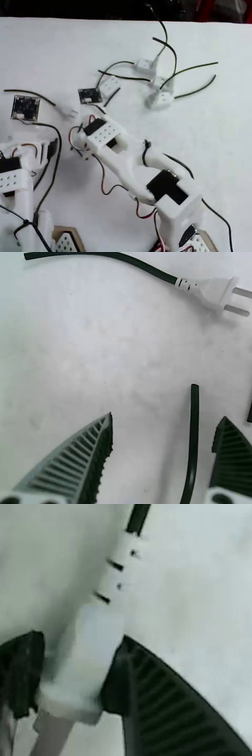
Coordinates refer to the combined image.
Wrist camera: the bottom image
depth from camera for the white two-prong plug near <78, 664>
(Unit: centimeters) 12.3
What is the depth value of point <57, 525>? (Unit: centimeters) 12.9
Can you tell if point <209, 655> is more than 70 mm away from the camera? yes
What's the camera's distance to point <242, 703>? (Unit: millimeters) 146
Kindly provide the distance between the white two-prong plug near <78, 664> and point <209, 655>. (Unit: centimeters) 3.8
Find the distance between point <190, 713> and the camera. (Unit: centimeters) 10.7
